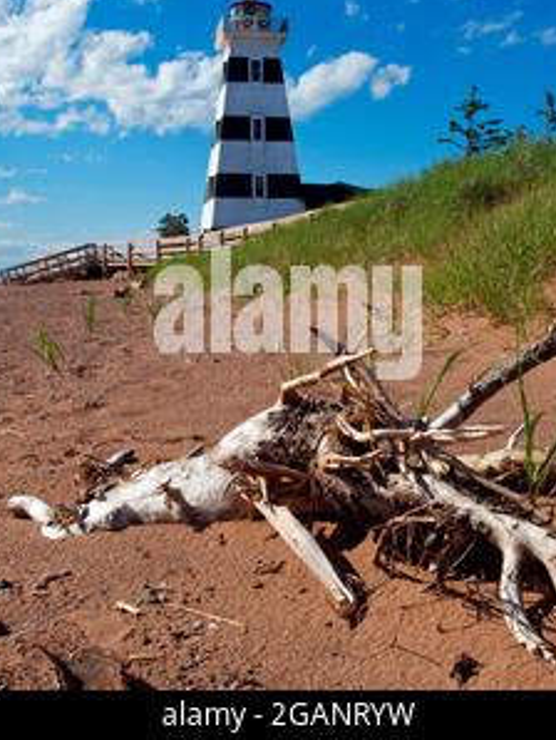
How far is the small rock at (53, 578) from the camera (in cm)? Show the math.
Edges: (32, 590), (70, 569)
True size ≈ 11.6 cm
Size in pixels = √((70 − 32)² + (590 − 569)²) = 43 px
Focal length ≈ 880 px
Distance = focal length × true size ÷ size in pixels = 880 × 11.6 ÷ 43 = 237.4 cm
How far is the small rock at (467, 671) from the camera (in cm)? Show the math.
Edges: (455, 682), (478, 660)
True size ≈ 6.2 cm
Size in pixels = √((478 − 455)² + (682 − 660)²) = 32 px
Distance = focal length × true size ÷ size in pixels = 880 × 6.2 ÷ 32 = 170.5 cm
